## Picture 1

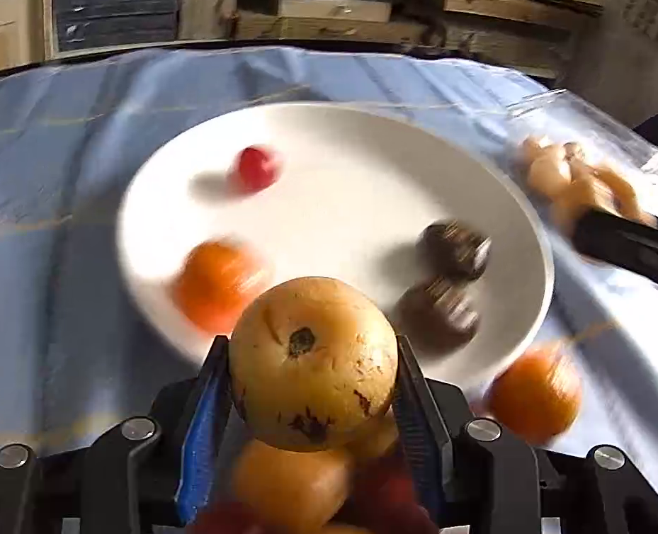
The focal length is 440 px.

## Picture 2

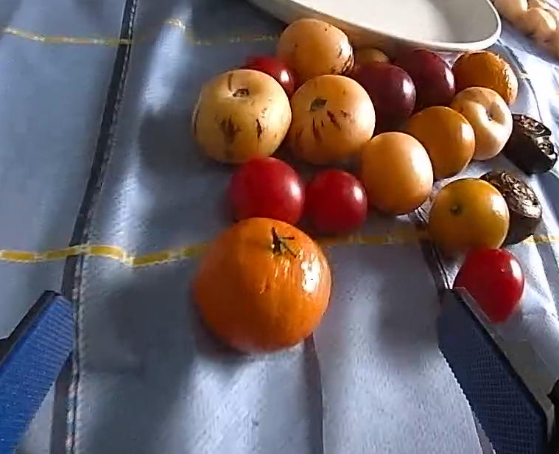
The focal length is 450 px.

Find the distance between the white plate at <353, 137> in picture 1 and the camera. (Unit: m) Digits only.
0.338

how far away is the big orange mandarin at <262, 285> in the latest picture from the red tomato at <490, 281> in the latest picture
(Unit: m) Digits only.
0.097

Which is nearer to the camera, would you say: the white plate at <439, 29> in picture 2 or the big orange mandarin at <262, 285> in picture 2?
big orange mandarin

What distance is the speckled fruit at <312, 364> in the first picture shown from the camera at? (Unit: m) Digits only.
0.096

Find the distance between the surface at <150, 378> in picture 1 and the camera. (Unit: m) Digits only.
0.194

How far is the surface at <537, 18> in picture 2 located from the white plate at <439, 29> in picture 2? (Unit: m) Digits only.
0.163

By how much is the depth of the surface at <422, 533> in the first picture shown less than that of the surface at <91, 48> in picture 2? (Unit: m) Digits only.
0.107

